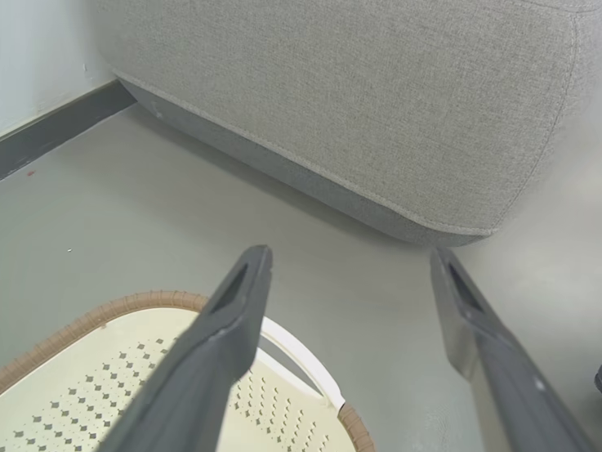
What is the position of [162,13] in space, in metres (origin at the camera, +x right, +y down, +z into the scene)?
(-0.139, -0.217, 0.425)

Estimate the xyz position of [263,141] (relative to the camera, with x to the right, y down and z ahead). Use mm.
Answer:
(-40, -94, 454)

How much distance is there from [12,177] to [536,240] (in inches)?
29.52

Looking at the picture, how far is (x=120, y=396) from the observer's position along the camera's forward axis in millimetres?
328

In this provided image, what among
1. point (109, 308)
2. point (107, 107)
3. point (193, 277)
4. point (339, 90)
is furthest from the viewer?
point (107, 107)

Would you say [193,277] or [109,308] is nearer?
[109,308]

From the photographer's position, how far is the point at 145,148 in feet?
2.051

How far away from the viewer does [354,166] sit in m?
0.401

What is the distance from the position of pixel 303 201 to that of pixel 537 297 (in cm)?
34.6

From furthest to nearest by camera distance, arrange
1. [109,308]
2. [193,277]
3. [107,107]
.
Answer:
[107,107]
[193,277]
[109,308]

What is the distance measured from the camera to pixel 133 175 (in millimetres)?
591

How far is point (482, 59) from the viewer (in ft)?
0.951

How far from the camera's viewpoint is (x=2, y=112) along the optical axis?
0.536 m

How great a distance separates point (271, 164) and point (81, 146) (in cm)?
32.2

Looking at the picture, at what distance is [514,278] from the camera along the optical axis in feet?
1.658

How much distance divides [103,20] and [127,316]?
37.0 centimetres

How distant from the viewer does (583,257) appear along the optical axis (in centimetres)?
53.6

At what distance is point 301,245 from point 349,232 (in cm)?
6.8

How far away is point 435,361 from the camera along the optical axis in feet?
1.397

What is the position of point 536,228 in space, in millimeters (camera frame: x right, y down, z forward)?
(364, 3, 570)

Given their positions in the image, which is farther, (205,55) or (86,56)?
(86,56)

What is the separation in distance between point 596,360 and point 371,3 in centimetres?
47.2

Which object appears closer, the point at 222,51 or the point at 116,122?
the point at 222,51
